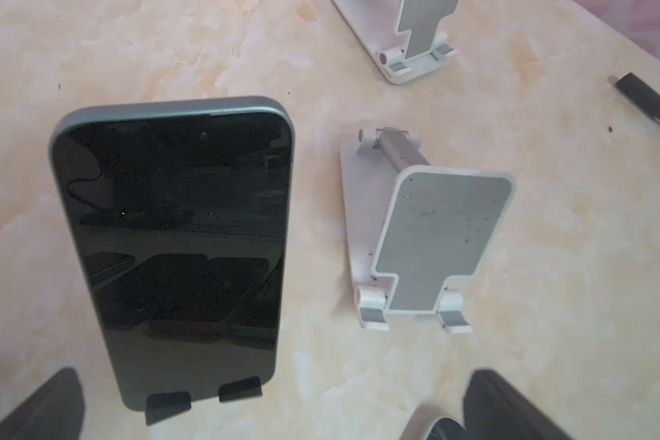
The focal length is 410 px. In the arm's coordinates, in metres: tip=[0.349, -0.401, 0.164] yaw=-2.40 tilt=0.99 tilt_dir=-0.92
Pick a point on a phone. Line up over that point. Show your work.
Phone: at (173, 177)
Going straight down, the gripper lands at: (236, 401)
Offset right in the image ≈ -0.029 m
Offset up in the image ≈ 0.056 m
Image right, in the arm's axes = (cos(yaw), sin(yaw)) = (cos(-2.40), sin(-2.40)) = (-0.737, -0.675)
Image up, in the arm's axes = (-sin(yaw), cos(yaw)) = (0.675, -0.737)
Move = offset right × image right + offset up × image up = -0.029 × (-0.737, -0.675) + 0.056 × (0.675, -0.737) = (0.059, -0.022) m
Goal = tip + move = (0.349, -0.401) + (0.059, -0.022) = (0.408, -0.423) m
Length of the move = √(0.059² + (-0.022)²) = 0.063 m
Lined up before moving (within 0.02 m)? 0.063 ≥ 0.02, so no
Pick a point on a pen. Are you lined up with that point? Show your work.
Pen: at (656, 107)
Going straight down, the gripper lands at: (236, 401)
Offset right in the image ≈ 0.366 m
Offset up in the image ≈ 0.211 m
Image right, in the arm's axes = (cos(yaw), sin(yaw)) = (cos(-2.40), sin(-2.40)) = (-0.737, -0.675)
Image up, in the arm's axes = (-sin(yaw), cos(yaw)) = (0.675, -0.737)
Move = offset right × image right + offset up × image up = 0.366 × (-0.737, -0.675) + 0.211 × (0.675, -0.737) = (-0.127, -0.403) m
Goal = tip + move = (0.349, -0.401) + (-0.127, -0.403) = (0.222, -0.804) m
Length of the move = √((-0.127)² + (-0.403)²) = 0.423 m
Lined up (within 0.02 m)? 0.423 ≥ 0.02, so no
